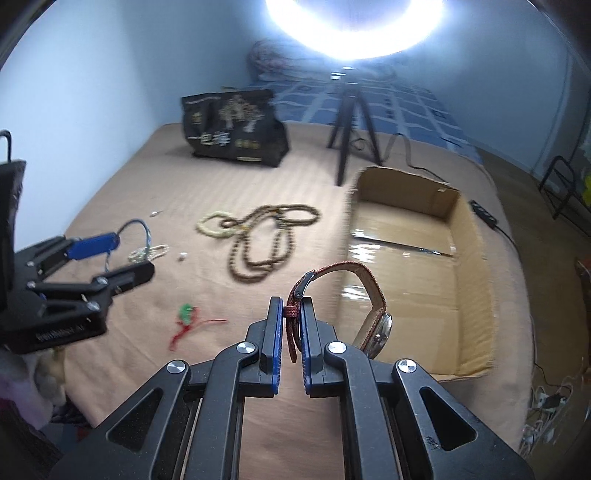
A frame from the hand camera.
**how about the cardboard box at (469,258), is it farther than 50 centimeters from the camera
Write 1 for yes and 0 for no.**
0

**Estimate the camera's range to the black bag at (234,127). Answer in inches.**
14.9 inches.

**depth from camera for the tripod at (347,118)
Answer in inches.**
12.4 inches.

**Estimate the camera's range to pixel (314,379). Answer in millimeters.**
66 millimeters.

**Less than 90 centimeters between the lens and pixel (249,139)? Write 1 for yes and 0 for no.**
1

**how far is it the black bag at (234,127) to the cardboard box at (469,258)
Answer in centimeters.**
43.9 centimeters.

